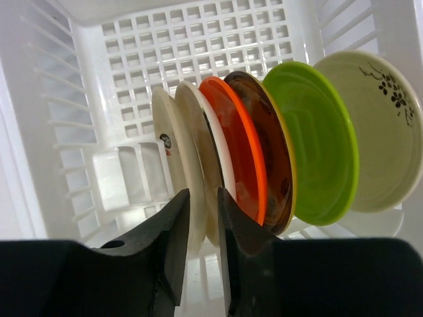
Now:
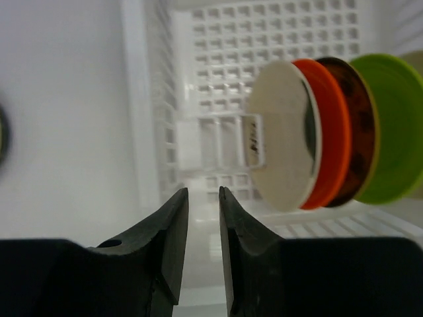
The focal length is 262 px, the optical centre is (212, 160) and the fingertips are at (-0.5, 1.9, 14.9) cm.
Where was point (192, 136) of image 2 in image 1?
[114, 169]
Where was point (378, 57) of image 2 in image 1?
[290, 66]
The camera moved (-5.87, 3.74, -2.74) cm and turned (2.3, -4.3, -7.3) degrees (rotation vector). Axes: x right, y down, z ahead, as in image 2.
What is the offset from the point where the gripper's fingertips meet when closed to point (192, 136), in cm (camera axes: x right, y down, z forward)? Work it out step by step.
Match in image 1: (114, 169)
Lens distortion: small
Corrected for the turn = (114, 169) rotated by (-2.3, 4.3, 7.3) degrees = (135, 168)
Disparity in x = 135 - 192 = -57 px
Pixels from centre = 135 - 212 = -77 px
Depth = (focal length × move right - pixels from centre × move ahead) / disparity = (262 × (-5.87) - (-77) × (-2.74)) / (-57) = (-1537.94 - 210.98) / (-57) = -1748.92 / (-57) = 30.7 cm
Right of the camera = (x - centre x) × depth / focal length = (192 - 212) × 30.7 / 262 = -2.3 cm
Down from the camera = (y - centre y) × depth / focal length = (136 - 160) × 30.7 / 262 = -2.8 cm
From the fingertips = (right, down, depth) - fingertips = (-2.3, -2.8, 30.7) - (-0.5, 1.9, 14.9) = (-1.8, -4.7, 15.8) cm
Between the fingers? no
